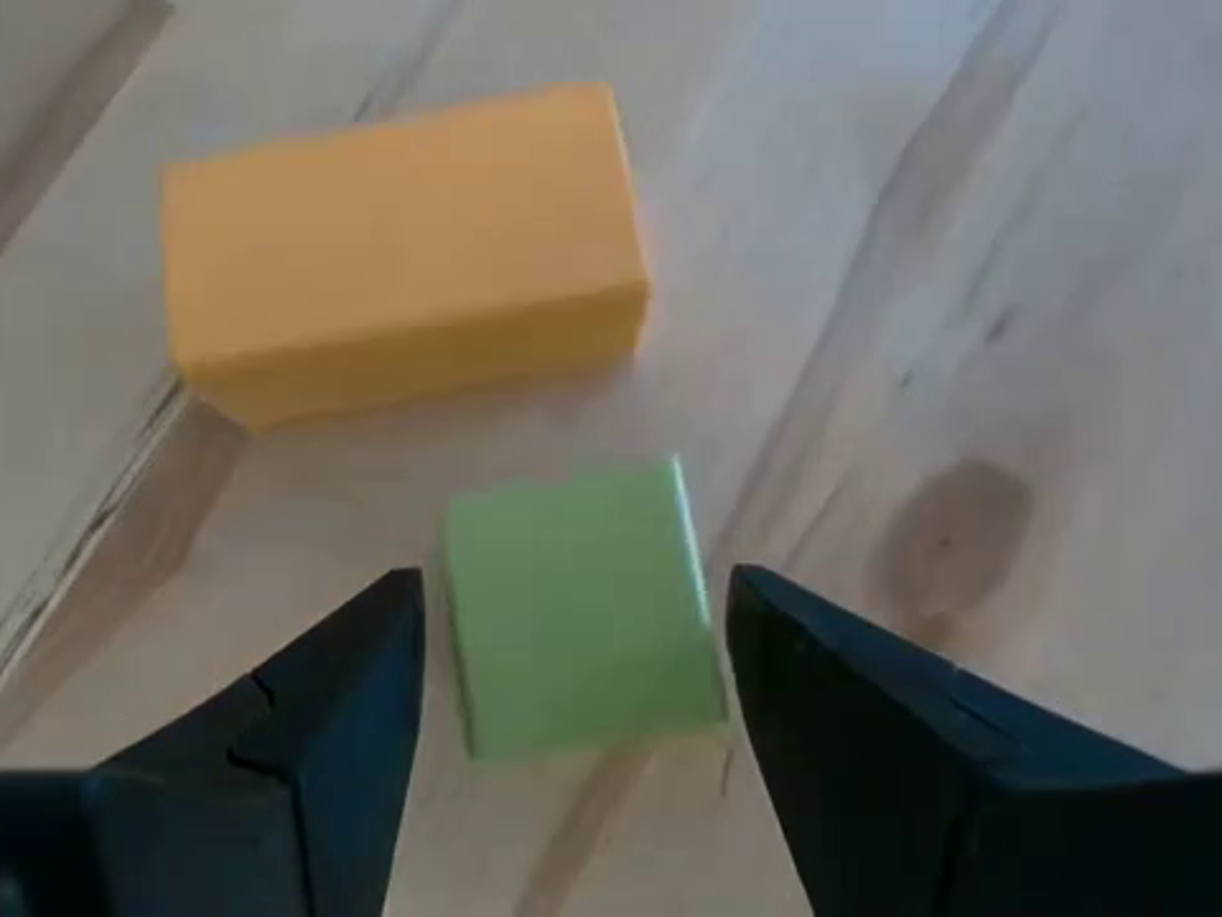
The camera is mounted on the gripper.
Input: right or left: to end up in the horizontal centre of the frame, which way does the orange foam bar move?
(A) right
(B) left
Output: A
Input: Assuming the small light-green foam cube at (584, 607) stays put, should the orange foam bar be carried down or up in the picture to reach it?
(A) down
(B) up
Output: A
